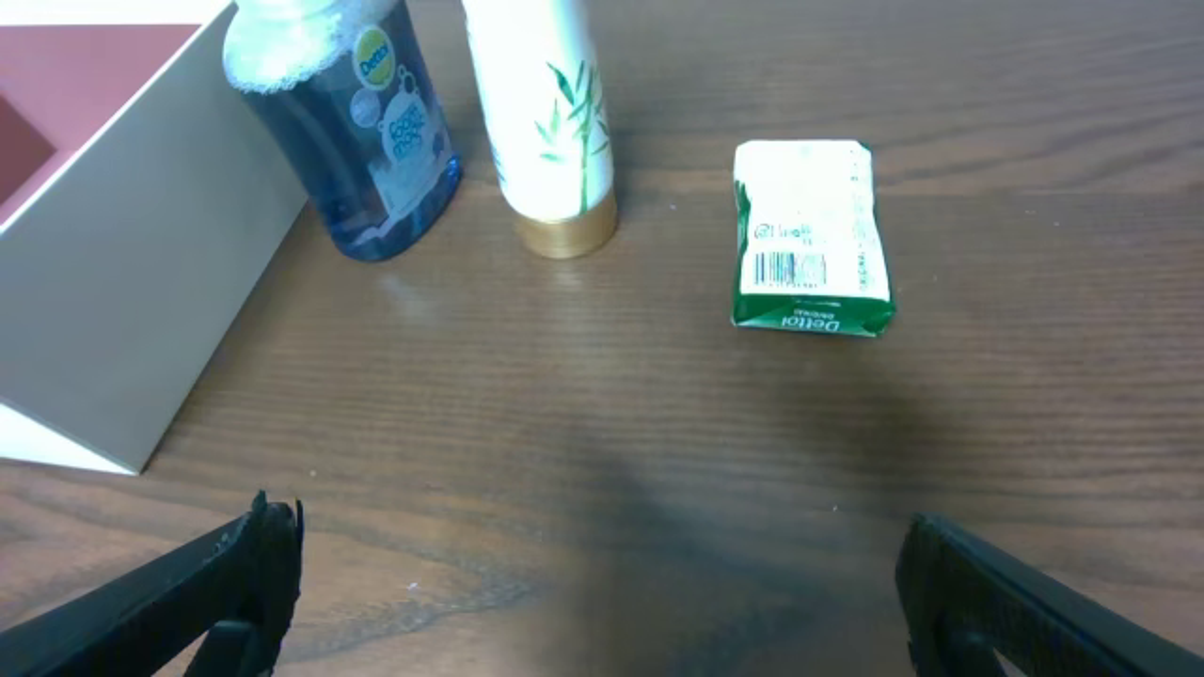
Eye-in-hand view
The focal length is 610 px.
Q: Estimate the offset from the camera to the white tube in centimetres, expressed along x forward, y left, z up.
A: [21.7, 1.7, 7.9]
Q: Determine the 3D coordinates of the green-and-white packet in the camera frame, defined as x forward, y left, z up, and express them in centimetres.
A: [23.1, -8.1, 3.7]
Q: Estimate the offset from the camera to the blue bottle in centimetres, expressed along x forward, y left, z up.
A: [24.3, 9.1, 8.1]
